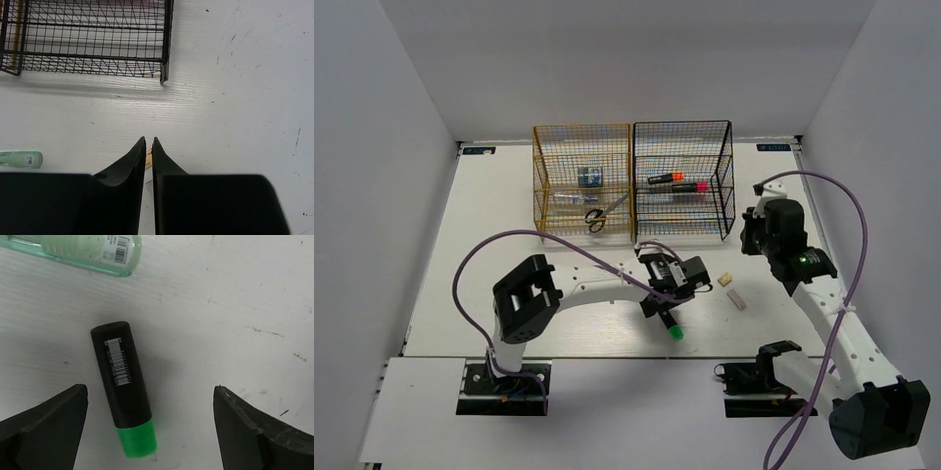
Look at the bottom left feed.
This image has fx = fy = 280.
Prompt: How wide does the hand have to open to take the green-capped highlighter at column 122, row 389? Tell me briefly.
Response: 27 mm

